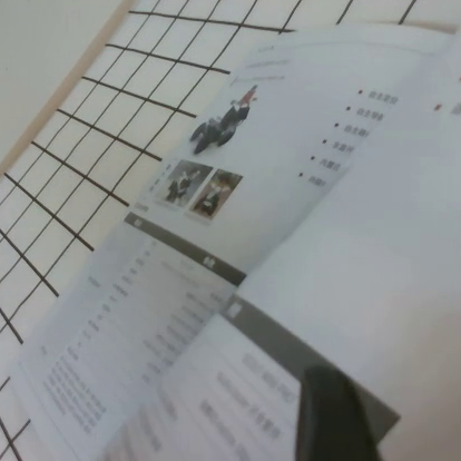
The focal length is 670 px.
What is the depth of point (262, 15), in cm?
51.2
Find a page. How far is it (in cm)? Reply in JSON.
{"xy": [307, 97], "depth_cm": 37.8}
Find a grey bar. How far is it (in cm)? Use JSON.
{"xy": [196, 253], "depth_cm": 36.9}
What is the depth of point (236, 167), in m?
0.39
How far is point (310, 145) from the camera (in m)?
0.36
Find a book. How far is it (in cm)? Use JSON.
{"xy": [315, 203], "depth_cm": 33.1}
